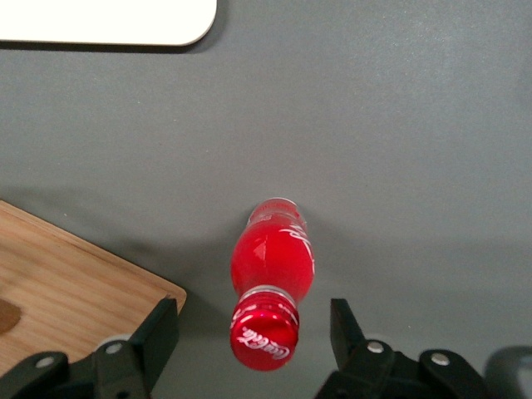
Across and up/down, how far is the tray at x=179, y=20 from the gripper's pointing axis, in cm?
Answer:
Left by 7.0 cm / up by 19.2 cm.
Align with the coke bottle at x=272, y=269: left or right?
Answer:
Right.
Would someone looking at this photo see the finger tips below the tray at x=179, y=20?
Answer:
Yes.
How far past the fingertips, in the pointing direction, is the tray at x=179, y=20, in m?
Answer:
0.145 m.
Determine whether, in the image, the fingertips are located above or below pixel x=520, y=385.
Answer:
Above.
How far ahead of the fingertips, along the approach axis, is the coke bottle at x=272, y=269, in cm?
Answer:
1.5 cm.
